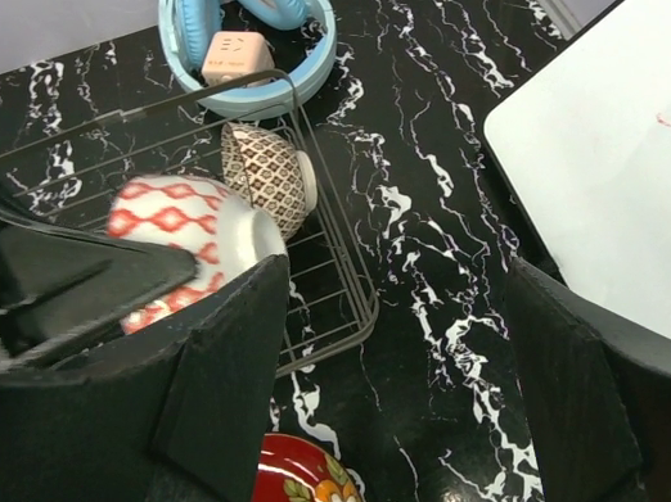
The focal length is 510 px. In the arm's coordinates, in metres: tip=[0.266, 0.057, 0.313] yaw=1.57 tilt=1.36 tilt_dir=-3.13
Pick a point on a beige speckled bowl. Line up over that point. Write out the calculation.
Beige speckled bowl: at (266, 175)
Spot straight below the gripper: (433, 401)
Error right in the image ≈ -0.112 m
Error up in the image ≈ 0.147 m
Image right, in the arm's axes = (cos(yaw), sin(yaw)) = (cos(1.57), sin(1.57)) = (0.001, 1.000)
Image up, in the arm's axes = (-sin(yaw), cos(yaw)) = (-1.000, 0.001)
Move = error right × image right + error up × image up = -0.112 × (0.001, 1.000) + 0.147 × (-1.000, 0.001) = (-0.147, -0.112) m
Target = tip + move = (0.266, 0.057) + (-0.147, -0.112) = (0.119, -0.055) m
Length of the move = √((-0.147)² + (-0.112)²) = 0.185 m
Lined up before the move (within 0.02 m)? 0.185 ≥ 0.02, so no
